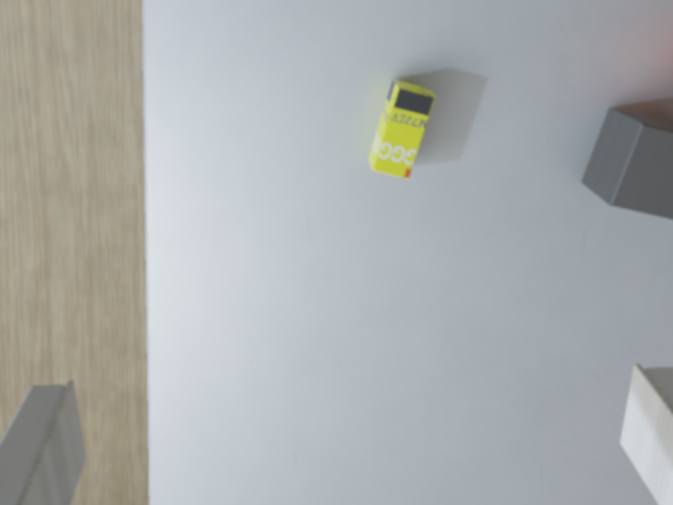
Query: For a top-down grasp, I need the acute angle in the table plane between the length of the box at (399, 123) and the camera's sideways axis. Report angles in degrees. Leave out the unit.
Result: 74
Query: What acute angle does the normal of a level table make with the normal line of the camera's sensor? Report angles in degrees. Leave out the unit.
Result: 22
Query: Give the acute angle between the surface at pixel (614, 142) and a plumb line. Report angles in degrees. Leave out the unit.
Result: 0
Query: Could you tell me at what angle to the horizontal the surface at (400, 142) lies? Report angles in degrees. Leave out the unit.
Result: 0
